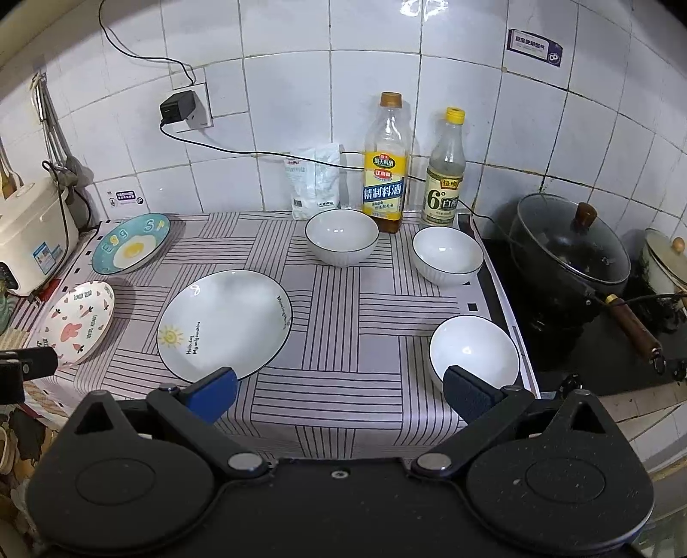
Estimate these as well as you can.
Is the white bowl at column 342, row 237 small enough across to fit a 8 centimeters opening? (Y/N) N
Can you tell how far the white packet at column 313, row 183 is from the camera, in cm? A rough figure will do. Depth: 56 centimeters.
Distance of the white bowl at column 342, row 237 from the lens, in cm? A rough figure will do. I'd estimate 55 centimeters.
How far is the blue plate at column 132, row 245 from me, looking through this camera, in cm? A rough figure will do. It's 58 centimeters away.
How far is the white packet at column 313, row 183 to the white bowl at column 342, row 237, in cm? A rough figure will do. It comes to 12 centimeters.
